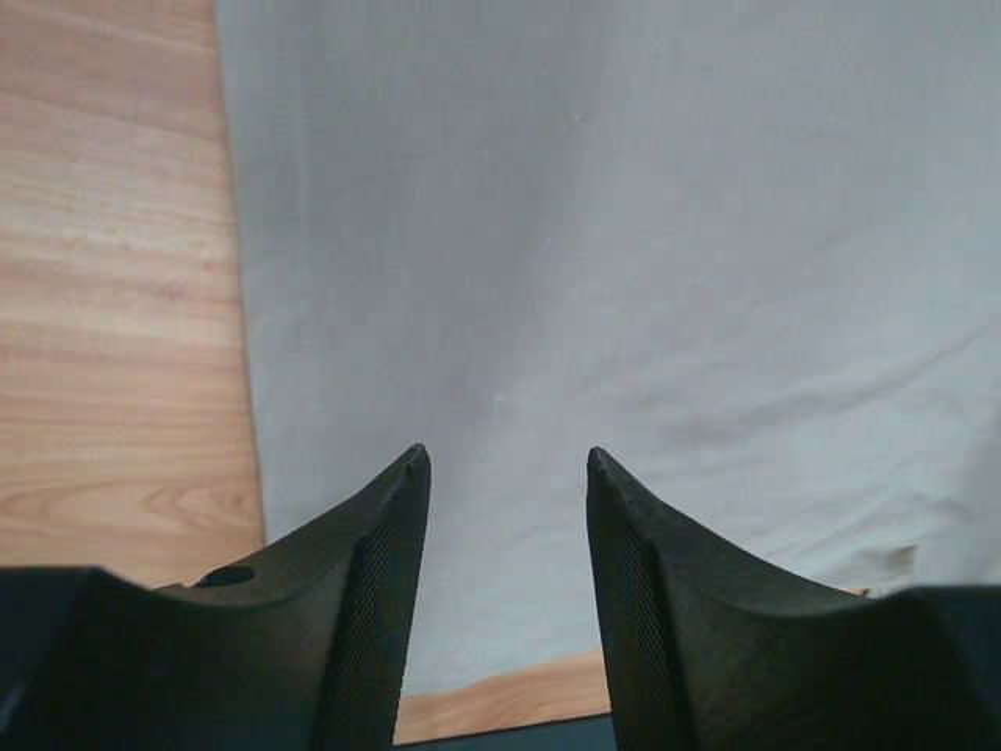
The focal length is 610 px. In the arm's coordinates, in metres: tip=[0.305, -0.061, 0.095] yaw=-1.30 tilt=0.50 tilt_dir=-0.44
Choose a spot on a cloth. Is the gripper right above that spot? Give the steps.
Cloth: pixel (626, 266)
Spot straight below the gripper: (427, 326)
Offset right in the image ≈ 0.079 m
Offset up in the image ≈ 0.015 m
Image right, in the arm's axes = (cos(yaw), sin(yaw)) = (cos(-1.30), sin(-1.30)) = (0.267, -0.964)
Image up, in the arm's axes = (-sin(yaw), cos(yaw)) = (0.964, 0.267)
Move = offset right × image right + offset up × image up = 0.079 × (0.267, -0.964) + 0.015 × (0.964, 0.267) = (0.036, -0.072) m
Target = tip + move = (0.305, -0.061) + (0.036, -0.072) = (0.341, -0.133) m
Distance to move = √(0.036² + (-0.072)²) = 0.080 m
Lined up (within 0.02 m)? 0.080 ≥ 0.02, so no
